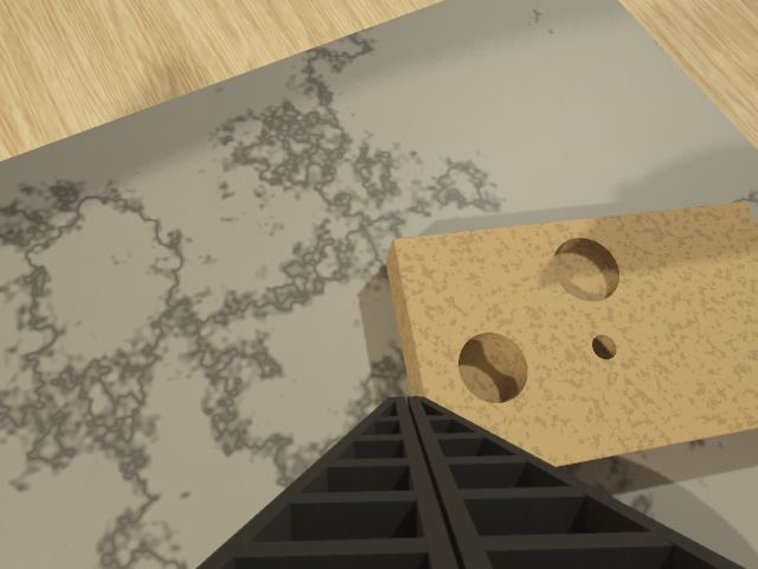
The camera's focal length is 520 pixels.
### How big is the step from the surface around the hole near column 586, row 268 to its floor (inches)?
0.3

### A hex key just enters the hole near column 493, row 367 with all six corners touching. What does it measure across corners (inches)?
1.3

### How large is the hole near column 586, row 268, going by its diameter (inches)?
1.4

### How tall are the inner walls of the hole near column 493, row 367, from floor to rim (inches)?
0.7

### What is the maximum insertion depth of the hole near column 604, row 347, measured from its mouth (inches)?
0.5

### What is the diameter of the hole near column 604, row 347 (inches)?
0.5

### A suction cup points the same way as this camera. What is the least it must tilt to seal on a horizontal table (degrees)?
22

